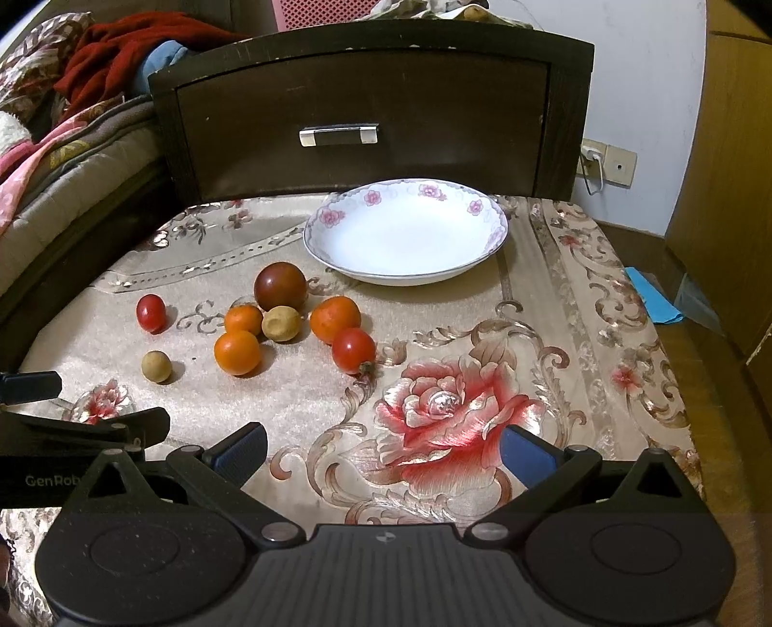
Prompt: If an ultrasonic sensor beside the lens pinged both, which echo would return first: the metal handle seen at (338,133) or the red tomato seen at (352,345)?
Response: The red tomato.

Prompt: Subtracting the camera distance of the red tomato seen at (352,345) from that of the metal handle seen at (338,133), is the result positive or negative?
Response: Positive.

